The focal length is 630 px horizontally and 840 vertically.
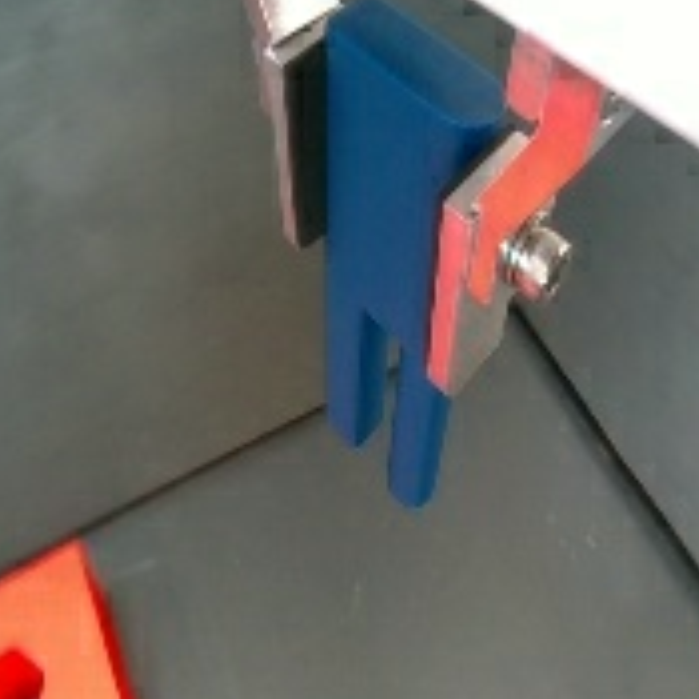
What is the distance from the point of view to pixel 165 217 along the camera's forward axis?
0.341 metres

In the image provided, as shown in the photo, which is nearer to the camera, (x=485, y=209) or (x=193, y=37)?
(x=485, y=209)

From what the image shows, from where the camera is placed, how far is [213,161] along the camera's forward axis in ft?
1.144

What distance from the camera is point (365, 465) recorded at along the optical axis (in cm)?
37.6

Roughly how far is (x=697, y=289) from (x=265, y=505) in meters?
0.272

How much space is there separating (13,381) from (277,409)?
0.464ft

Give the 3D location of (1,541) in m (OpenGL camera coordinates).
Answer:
(-0.183, -0.076, -0.323)

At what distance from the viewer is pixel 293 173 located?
14.0 cm

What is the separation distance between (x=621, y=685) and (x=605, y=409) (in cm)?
12.6

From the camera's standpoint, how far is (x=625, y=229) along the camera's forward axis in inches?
15.67

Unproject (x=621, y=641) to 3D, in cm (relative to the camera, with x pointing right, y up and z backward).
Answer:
(14.8, -11.9, -33.0)

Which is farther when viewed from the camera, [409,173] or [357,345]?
[357,345]

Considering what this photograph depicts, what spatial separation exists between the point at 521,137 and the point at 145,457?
289 millimetres

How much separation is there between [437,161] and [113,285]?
258 millimetres

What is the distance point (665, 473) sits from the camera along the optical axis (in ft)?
1.185

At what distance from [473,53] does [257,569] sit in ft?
0.900

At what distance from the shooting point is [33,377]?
0.323m

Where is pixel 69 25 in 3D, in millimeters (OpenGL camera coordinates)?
(-139, 121, -317)

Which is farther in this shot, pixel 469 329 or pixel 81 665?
pixel 81 665

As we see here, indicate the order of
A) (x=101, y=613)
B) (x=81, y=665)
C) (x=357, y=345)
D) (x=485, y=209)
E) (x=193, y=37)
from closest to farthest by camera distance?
(x=485, y=209) < (x=357, y=345) < (x=81, y=665) < (x=101, y=613) < (x=193, y=37)

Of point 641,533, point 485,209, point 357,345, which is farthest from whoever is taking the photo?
point 641,533

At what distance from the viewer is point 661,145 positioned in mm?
394

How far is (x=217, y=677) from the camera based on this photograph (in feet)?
1.016
